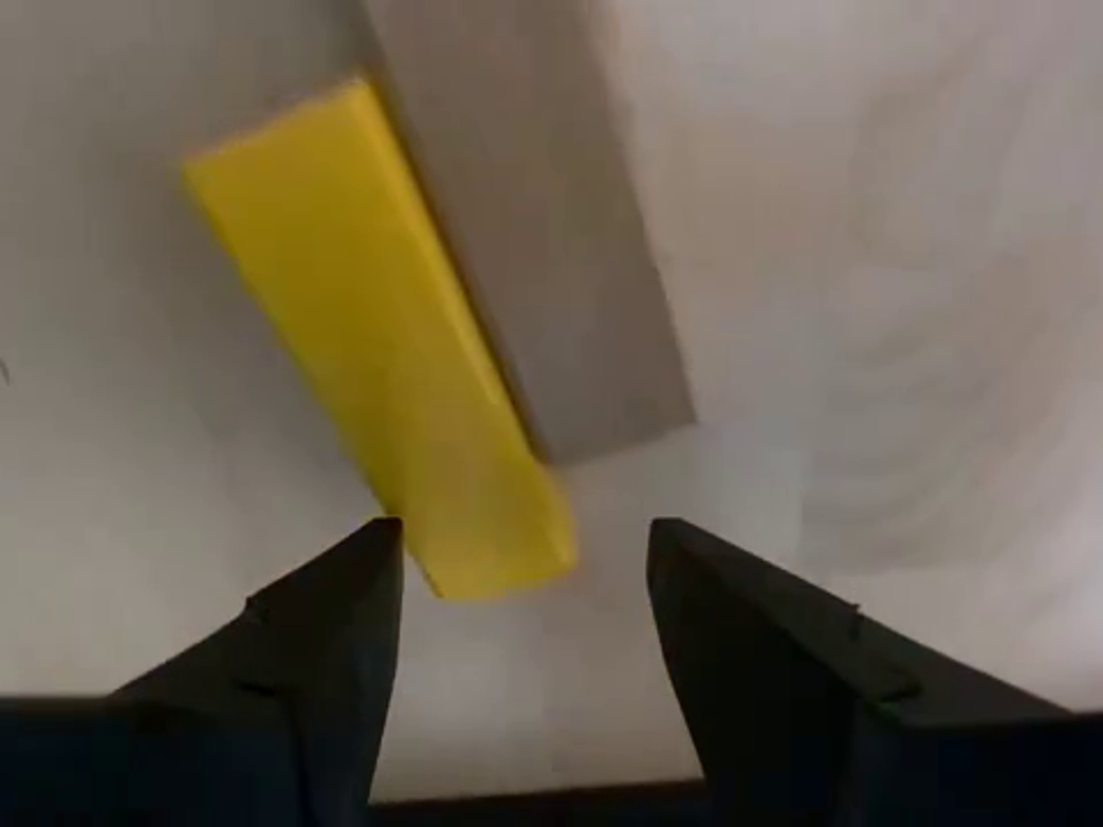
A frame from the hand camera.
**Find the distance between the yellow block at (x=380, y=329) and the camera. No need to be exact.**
9 centimetres

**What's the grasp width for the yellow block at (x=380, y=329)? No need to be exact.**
2 centimetres

